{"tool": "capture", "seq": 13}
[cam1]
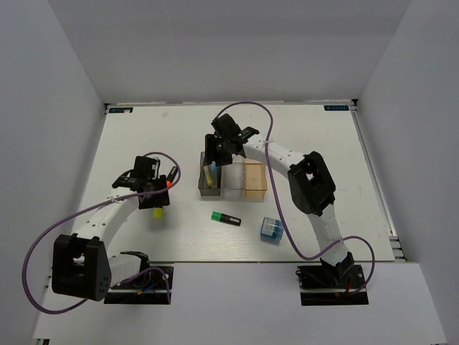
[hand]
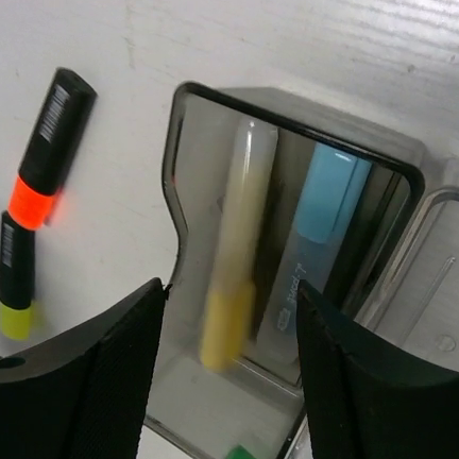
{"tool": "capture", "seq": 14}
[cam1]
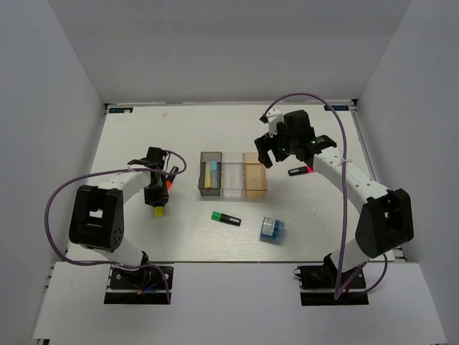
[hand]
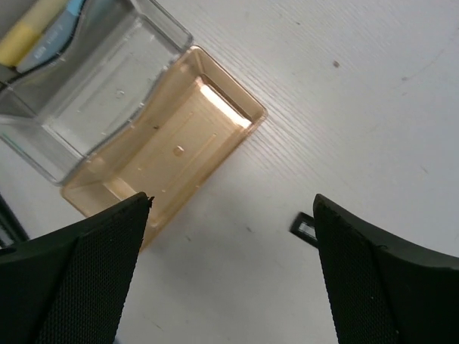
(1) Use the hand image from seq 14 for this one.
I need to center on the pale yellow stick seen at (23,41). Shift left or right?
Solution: That's left.
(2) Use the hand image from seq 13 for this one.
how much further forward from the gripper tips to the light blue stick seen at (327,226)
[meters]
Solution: Roughly 0.032 meters.
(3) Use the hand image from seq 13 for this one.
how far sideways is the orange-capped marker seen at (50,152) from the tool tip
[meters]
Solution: Roughly 0.107 meters to the left for the orange-capped marker seen at (50,152).
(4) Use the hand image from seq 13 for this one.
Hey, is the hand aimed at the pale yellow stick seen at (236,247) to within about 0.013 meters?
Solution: No.
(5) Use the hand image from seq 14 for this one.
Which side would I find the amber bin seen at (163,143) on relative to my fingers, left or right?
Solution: Left, that's it.
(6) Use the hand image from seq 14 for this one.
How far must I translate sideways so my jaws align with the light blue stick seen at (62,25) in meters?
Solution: 0.159 meters to the left or so.
